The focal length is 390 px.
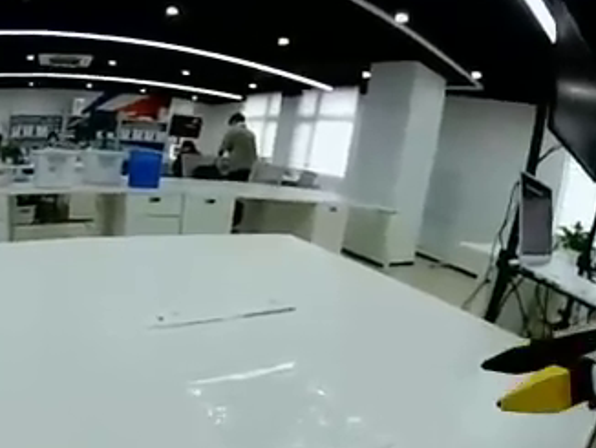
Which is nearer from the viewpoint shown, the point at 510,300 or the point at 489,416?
the point at 489,416

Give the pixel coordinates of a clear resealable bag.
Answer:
[286, 428]

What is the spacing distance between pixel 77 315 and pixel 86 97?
639.9 centimetres

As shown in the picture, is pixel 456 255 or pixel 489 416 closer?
pixel 489 416

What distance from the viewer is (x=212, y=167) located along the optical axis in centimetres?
412.6

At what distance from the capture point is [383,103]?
4.640 metres

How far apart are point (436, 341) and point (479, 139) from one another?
4861 mm

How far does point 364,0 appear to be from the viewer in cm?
314.3

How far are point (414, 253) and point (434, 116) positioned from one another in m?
1.786

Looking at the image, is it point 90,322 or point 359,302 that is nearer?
point 90,322

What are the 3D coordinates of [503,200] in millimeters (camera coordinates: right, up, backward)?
(2614, 401, -4477)

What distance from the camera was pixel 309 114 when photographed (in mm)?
6066

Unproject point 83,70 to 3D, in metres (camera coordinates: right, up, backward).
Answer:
(-3.412, 2.672, -5.288)

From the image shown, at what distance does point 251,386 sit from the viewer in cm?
45.6

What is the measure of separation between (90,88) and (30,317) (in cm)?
646.6

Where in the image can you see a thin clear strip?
(220, 319)

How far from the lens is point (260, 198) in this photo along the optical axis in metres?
2.967

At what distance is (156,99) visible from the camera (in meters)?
6.035

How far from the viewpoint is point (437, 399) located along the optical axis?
48.4 cm
